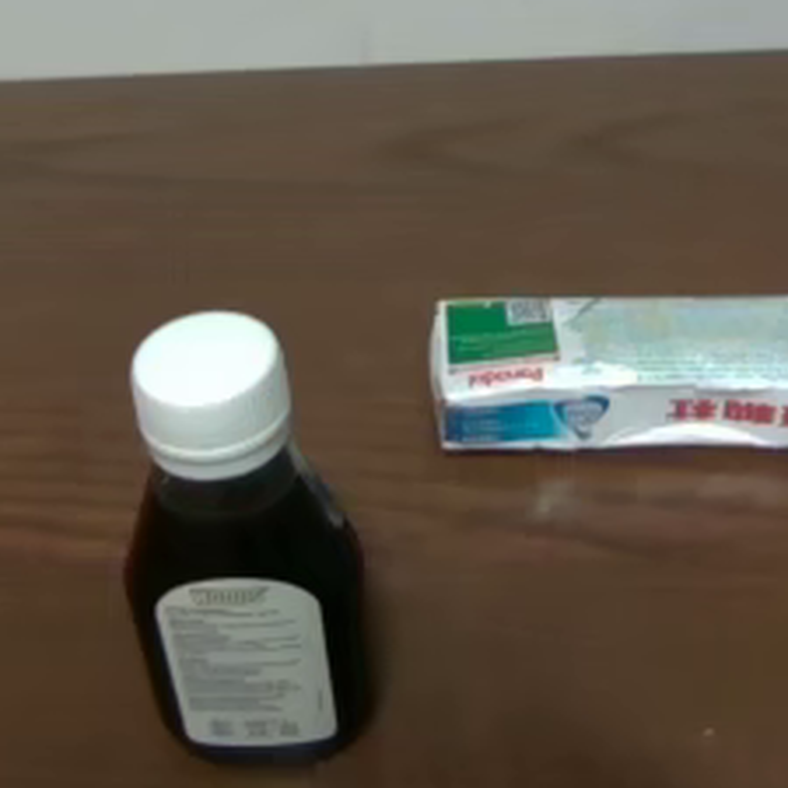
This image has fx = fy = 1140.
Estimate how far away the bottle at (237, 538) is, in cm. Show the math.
True size ~ 4.8 cm
Edge pixels: (131, 545), (352, 531)
Apparent size = sqrt((352 - 131)**2 + (545 - 531)**2) = 221 px
Depth = focal length * true size / apparent size = 1140 * 4.8 / 221 = 24.8 cm
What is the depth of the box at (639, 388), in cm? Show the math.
True size ~ 4.6 cm
Edge pixels: (639, 299), (639, 443)
Apparent size = 443 - 299 = 144 px
Depth = focal length * true size / apparent size = 1140 * 4.6 / 144 = 36.4 cm
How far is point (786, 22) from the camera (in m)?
0.578
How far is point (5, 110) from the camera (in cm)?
59.9
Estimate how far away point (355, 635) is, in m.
0.259
